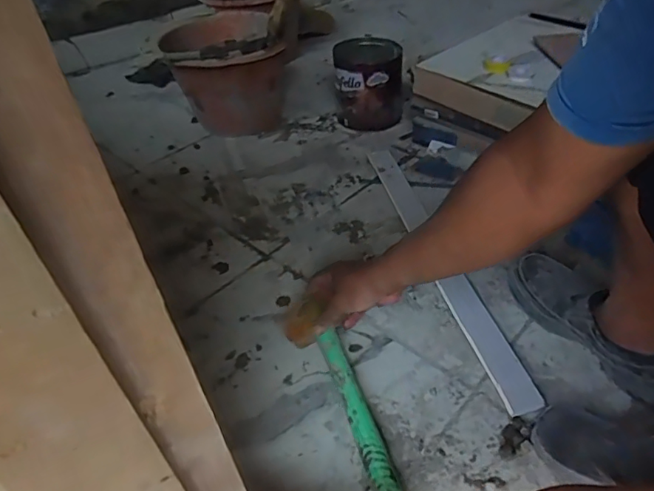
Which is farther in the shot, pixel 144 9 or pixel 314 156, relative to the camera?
pixel 144 9

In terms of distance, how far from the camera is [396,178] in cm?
100.0

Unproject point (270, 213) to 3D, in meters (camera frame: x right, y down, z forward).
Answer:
(-0.102, -0.059, 0.962)

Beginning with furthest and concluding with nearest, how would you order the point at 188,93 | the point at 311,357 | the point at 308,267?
1. the point at 188,93
2. the point at 308,267
3. the point at 311,357

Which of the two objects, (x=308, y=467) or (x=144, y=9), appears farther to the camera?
(x=144, y=9)

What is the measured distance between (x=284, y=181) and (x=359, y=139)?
0.213 metres

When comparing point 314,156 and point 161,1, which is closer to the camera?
point 314,156

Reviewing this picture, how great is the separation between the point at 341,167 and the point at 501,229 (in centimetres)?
62.3

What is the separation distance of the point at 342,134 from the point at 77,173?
984 millimetres

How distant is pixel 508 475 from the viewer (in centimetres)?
56.3

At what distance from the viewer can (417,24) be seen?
1849 mm

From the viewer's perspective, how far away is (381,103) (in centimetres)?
111.1

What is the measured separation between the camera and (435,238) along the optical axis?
0.521 meters

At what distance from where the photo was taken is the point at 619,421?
22.94 inches

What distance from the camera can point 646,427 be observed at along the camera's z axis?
0.575m

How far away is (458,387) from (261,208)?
49.9cm

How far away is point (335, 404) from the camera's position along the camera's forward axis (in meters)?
0.650

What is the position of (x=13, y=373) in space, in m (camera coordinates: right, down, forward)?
(-0.119, 0.049, 0.207)

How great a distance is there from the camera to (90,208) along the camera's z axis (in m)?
0.211

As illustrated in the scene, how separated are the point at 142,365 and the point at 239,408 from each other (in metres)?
0.413

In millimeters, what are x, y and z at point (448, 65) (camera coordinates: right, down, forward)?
(248, -365, 1028)

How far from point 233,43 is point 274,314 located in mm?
691

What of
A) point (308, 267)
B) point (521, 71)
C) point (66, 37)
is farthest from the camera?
point (66, 37)
